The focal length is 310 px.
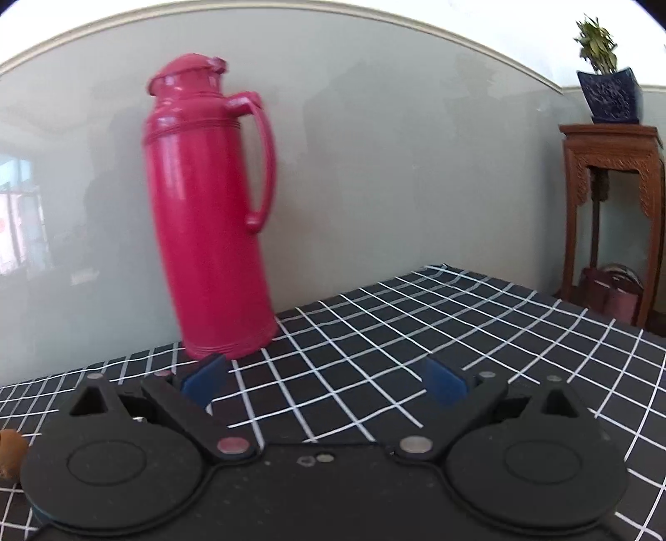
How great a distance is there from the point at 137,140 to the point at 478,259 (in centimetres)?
76.7

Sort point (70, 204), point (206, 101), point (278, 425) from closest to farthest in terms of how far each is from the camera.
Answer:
point (278, 425) < point (206, 101) < point (70, 204)

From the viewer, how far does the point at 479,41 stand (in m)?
0.608

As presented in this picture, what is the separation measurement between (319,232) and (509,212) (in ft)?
1.870

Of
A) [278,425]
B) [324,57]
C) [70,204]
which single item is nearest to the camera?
[278,425]

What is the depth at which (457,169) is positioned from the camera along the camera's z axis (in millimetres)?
627

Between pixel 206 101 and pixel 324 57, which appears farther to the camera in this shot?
pixel 324 57

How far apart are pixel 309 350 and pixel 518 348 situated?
0.815 feet

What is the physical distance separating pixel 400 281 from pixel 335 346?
24.1 centimetres

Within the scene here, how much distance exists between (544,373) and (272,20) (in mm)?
662

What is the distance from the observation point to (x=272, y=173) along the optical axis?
0.343 m

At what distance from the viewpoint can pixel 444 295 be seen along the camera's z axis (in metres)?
0.470

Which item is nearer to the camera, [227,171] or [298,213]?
[227,171]

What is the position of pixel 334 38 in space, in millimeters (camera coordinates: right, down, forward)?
(16, -464, 453)

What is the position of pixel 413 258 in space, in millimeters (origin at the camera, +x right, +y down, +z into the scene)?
(178, -51, 618)

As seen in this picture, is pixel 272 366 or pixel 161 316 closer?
pixel 272 366

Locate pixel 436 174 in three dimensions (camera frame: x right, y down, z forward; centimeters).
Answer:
(23.4, -23.1, 60.3)

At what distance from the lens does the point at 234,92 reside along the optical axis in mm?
415

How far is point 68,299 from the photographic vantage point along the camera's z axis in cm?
36.7

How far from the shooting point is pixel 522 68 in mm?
679

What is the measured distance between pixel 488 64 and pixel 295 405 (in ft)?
3.091

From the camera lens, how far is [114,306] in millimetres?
404

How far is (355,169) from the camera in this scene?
1.733ft
